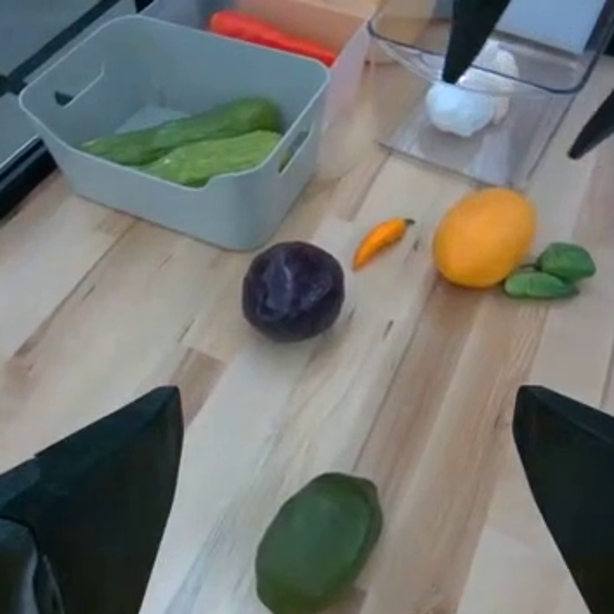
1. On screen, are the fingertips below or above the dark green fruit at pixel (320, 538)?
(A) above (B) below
A
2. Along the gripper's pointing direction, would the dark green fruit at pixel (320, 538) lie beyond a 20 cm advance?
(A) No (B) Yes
A
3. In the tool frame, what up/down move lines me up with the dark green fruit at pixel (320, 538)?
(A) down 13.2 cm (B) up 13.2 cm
A
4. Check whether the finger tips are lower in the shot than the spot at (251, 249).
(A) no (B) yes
B
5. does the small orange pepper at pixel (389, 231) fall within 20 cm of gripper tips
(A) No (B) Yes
A
